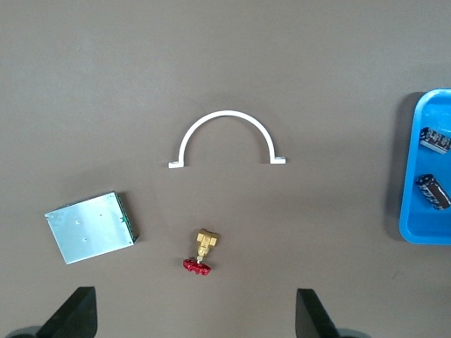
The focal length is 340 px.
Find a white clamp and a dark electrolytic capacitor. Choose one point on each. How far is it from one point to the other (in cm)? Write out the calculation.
White clamp: pixel (273, 159), depth ≈ 57.2 cm
Dark electrolytic capacitor: pixel (433, 192), depth ≈ 57.2 cm
Difference in the image plane ≈ 27.9 cm
Depth difference = 57.2 - 57.2 = 0.0 cm
Distance = √(difference in the image plane² + depth difference²) = √(27.9² + 0.0²) = 27.9 cm
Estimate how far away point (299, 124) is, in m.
0.58
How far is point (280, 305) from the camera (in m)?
0.65
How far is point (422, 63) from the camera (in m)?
0.56
